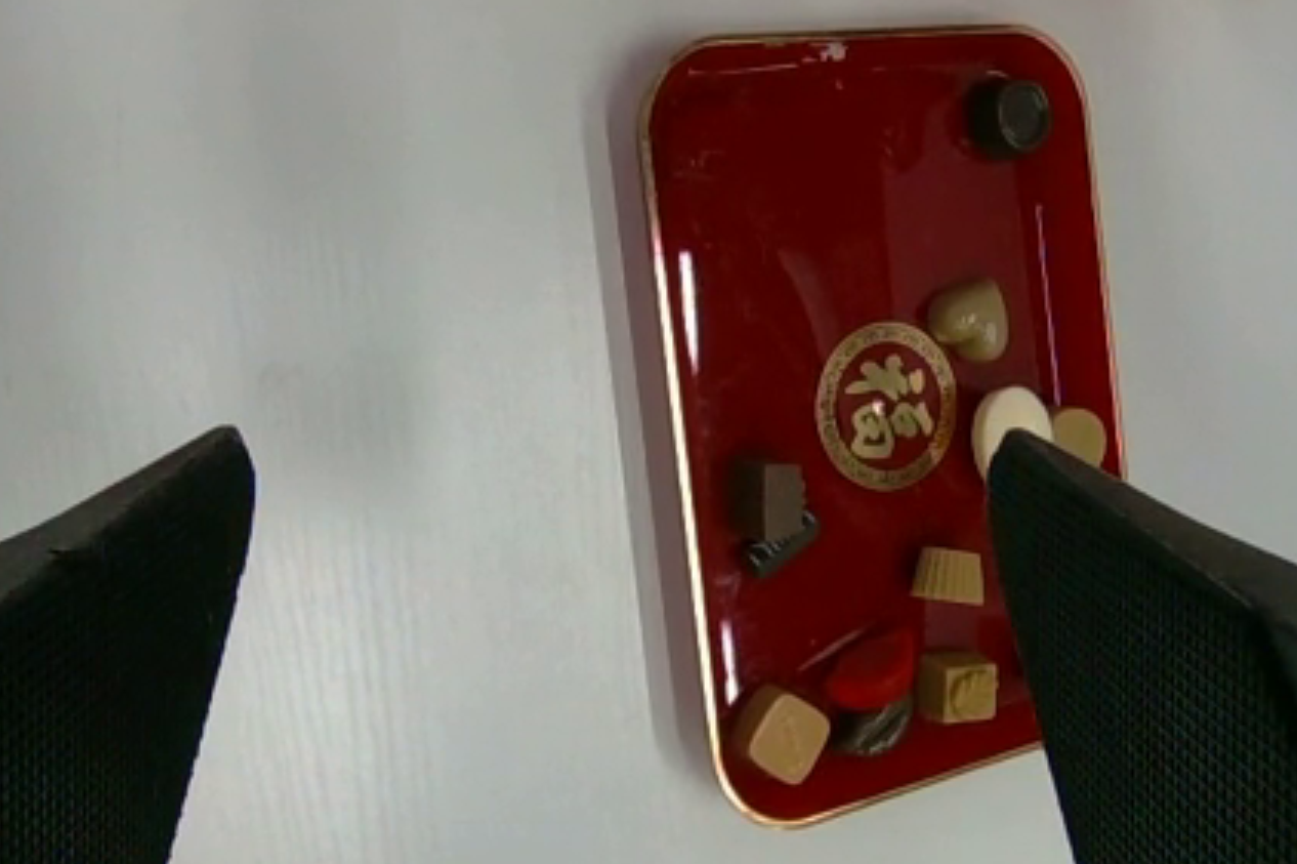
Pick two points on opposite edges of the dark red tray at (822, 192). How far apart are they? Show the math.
Real size ≈ 24.0 cm
Edges: (853, 35), (936, 780)
Size in pixels = √((936 - 853)² + (780 - 35)²) = 750 px
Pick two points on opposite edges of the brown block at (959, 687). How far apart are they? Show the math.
Real size ≈ 2.5 cm
Edges: (920, 687), (997, 687)
Size in pixels = 997 - 920 = 77 px
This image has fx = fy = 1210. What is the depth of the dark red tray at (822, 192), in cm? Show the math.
Depth = focal length × real size / size in pixels = 1210 × 24.0 / 750 = 38.7 cm
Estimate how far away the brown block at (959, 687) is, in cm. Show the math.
Depth = focal length × real size / size in pixels = 1210 × 2.5 / 77 = 39.3 cm
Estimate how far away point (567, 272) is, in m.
0.357
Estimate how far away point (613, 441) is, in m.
0.362
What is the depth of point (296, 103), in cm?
32.7
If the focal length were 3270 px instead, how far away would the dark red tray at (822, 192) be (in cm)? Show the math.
Depth = focal length × real size / size in pixels = 3270 × 24.0 / 750 = 104.6 cm
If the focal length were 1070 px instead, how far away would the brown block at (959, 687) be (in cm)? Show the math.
Depth = focal length × real size / size in pixels = 1070 × 2.5 / 77 = 34.7 cm
